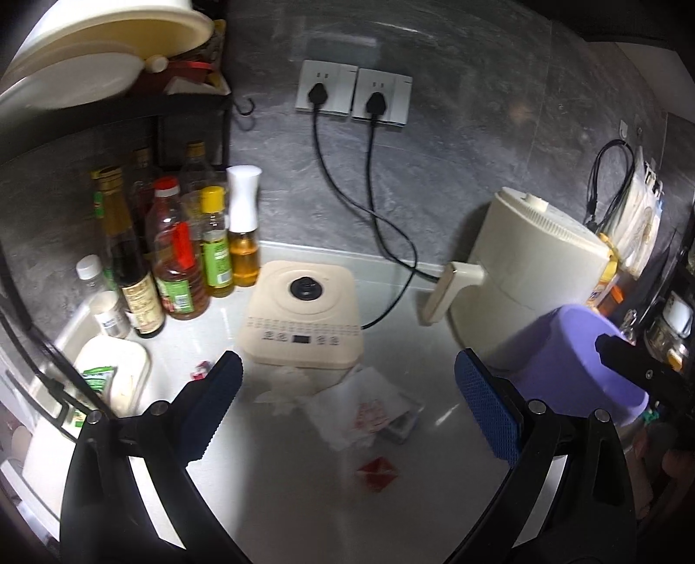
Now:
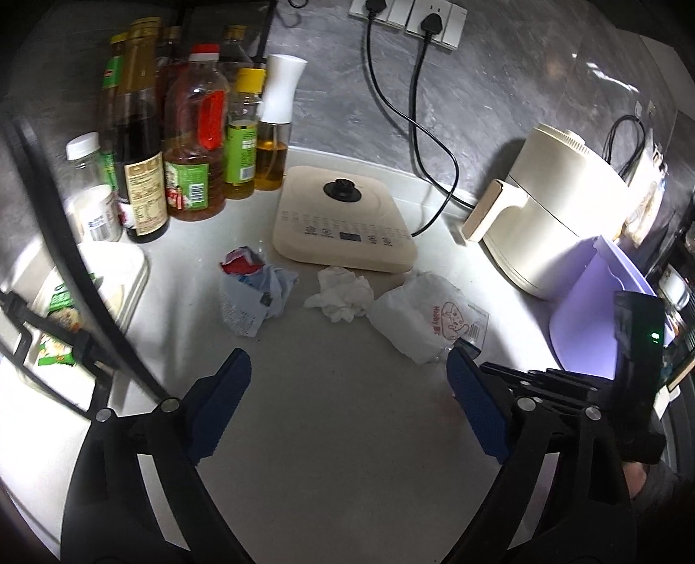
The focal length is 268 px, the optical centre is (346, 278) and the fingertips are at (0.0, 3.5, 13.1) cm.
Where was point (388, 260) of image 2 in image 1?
[332, 360]
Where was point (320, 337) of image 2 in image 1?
[264, 427]
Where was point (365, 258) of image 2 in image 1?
[312, 359]
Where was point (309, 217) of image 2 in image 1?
[270, 321]
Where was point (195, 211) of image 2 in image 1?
[185, 313]
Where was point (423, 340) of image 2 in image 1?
[345, 434]
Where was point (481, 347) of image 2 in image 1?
[406, 435]
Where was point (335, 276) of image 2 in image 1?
[285, 376]
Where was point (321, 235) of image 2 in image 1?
[277, 340]
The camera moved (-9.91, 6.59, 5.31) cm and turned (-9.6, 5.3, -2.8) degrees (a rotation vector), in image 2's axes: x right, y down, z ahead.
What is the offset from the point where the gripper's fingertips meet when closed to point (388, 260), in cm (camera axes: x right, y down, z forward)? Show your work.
Same point in image 1: (332, 360)
Lens distortion: small
Corrected for the turn = (332, 360) rotated by (9.6, -5.3, 2.8) degrees = (305, 312)
Shift in x = 305 - 388 = -83 px
Pixels from centre = 305 - 346 = -41 px
Depth = (focal length * move right - pixels from centre * move ahead) / shift = (268 * (-9.91) - (-41) * 5.31) / (-83) = (-2655.88 - (-217.71)) / (-83) = -2438.17 / (-83) = 29.4 cm
Right of the camera = (x - centre x) * depth / focal length = (388 - 346) * 29.4 / 268 = 4.6 cm
Down from the camera = (y - centre y) * depth / focal length = (260 - 278) * 29.4 / 268 = -2.0 cm
From the fingertips = (right, down, depth) - fingertips = (4.6, -2.0, 29.4) - (0.0, 3.5, 13.1) = (4.6, -5.5, 16.3) cm
Would the fingertips close on that exact spot? no
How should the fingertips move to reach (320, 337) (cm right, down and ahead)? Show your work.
Same point in image 1: (264, 427)
Lens distortion: too large to triangulate
Depth: about 22.8 cm
Right of the camera = (x - centre x) * depth / focal length = (320 - 346) * 22.8 / 268 = -2.2 cm
Down from the camera = (y - centre y) * depth / focal length = (337 - 278) * 22.8 / 268 = 5.0 cm
From the fingertips = (right, down, depth) - fingertips = (-2.2, 5.0, 22.8) - (0.0, 3.5, 13.1) = (-2.2, 1.5, 9.7) cm
Would the fingertips close on that exact spot? no
